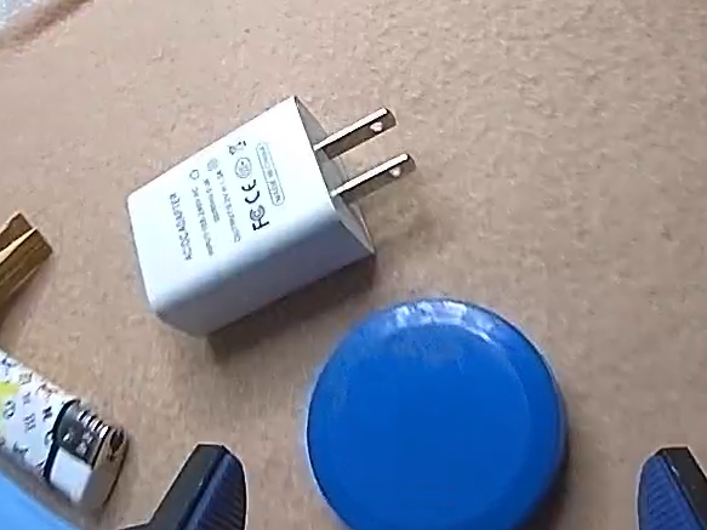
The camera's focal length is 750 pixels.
<question>Seen from in front of a backlit sign showing this photo, does the blue round lid appear to the left or right of the charger?</question>
<answer>right</answer>
<question>If the frame were rotated by one half-turn, where would the wooden clothespin sit relative to the charger, left or right?</question>
<answer>right</answer>
<question>From this camera angle, which side of the wooden clothespin should you avoid searching to find the blue round lid: right or left?</question>
<answer>left</answer>
